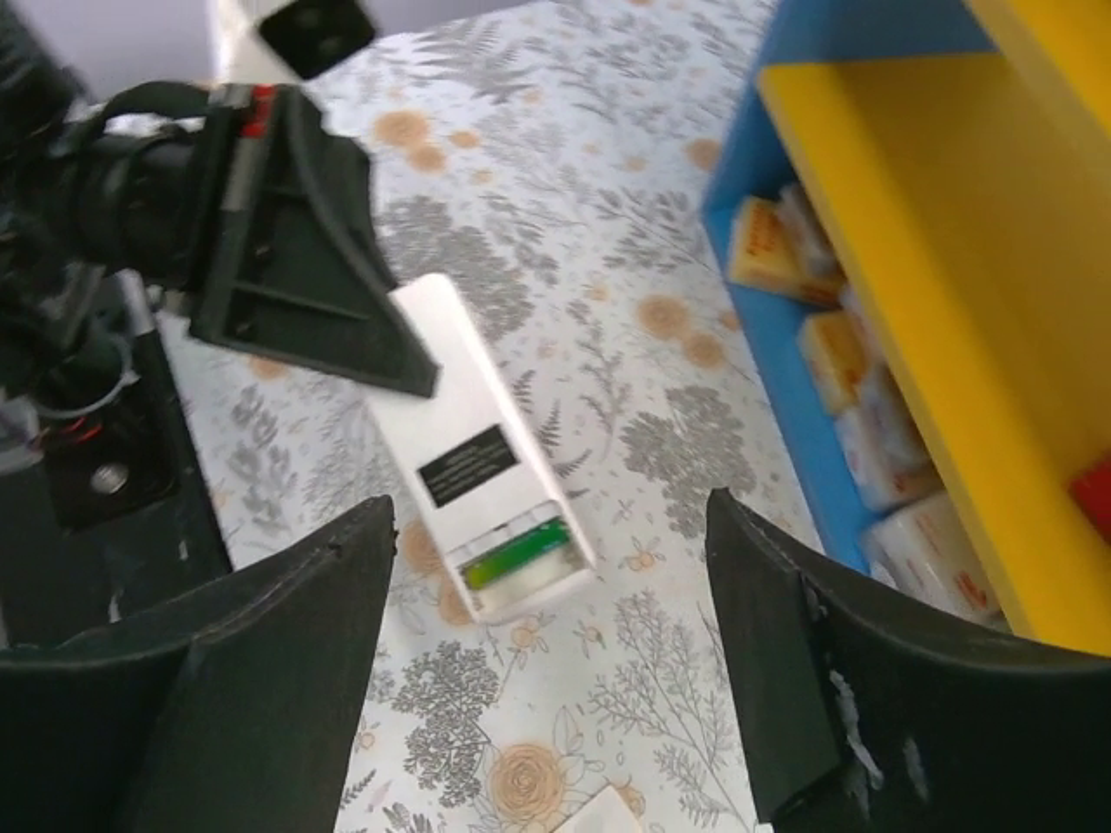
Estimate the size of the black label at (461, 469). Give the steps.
Physical span ~ 3.4 cm
Edges: (429, 489), (506, 443)
Apparent span = sqrt((506 - 429)**2 + (489 - 443)**2) = 90 px
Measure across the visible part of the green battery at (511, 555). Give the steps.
Physical span ~ 4.4 cm
Edges: (465, 580), (566, 527)
Apparent span = sqrt((566 - 465)**2 + (580 - 527)**2) = 114 px
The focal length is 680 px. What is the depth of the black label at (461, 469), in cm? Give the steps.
Depth = focal length * physical span / apparent span = 680 * 3.4 / 90 = 25.7 cm
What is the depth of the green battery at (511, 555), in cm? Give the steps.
Depth = focal length * physical span / apparent span = 680 * 4.4 / 114 = 26.2 cm
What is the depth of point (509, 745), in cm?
38.0
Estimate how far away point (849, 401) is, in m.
0.45
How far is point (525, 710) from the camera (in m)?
0.39
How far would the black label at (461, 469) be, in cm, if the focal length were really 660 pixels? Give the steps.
Depth = focal length * physical span / apparent span = 660 * 3.4 / 90 = 24.9 cm
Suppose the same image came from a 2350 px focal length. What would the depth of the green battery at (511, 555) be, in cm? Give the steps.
Depth = focal length * physical span / apparent span = 2350 * 4.4 / 114 = 90.7 cm
